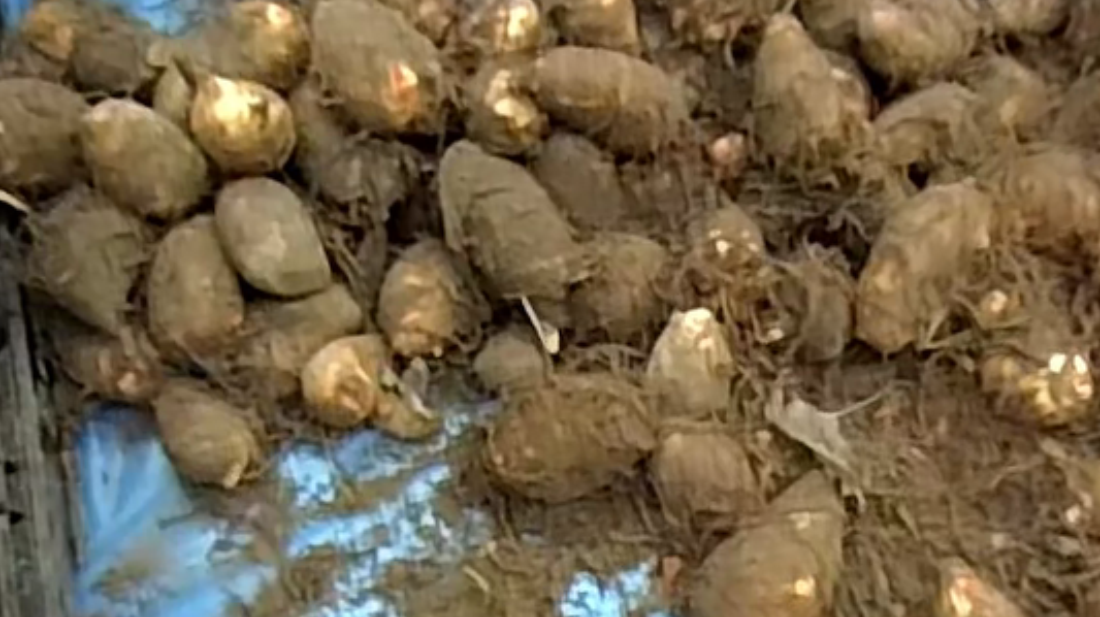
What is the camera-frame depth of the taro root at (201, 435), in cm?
45.0
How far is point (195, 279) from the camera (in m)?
0.436
